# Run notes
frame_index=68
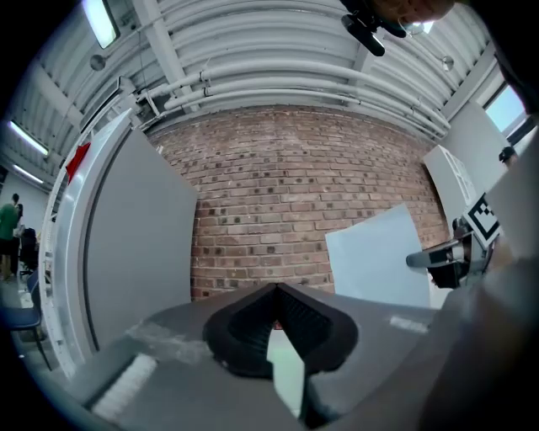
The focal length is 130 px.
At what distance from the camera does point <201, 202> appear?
About 74.7 cm
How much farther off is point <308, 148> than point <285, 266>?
About 21.7 cm
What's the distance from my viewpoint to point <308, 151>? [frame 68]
About 83.2 cm
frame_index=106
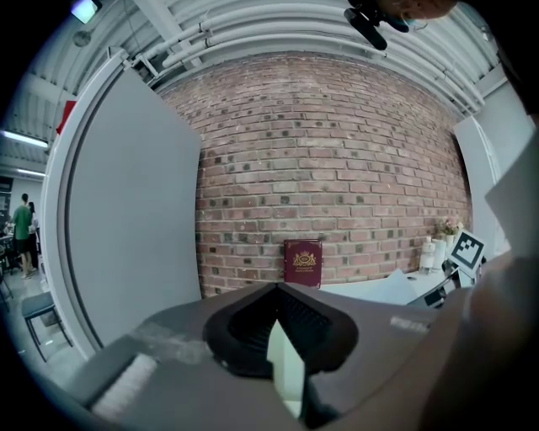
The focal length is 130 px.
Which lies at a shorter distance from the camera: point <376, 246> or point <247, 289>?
Point <247, 289>
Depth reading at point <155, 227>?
About 33.1 cm
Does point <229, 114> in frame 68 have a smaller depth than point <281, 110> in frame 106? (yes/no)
No
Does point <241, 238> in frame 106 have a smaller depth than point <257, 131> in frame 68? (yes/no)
Yes
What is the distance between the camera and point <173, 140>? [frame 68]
About 96.3 cm
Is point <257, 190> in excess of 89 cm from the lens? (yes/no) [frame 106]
No
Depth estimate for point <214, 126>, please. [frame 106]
About 63.1 cm
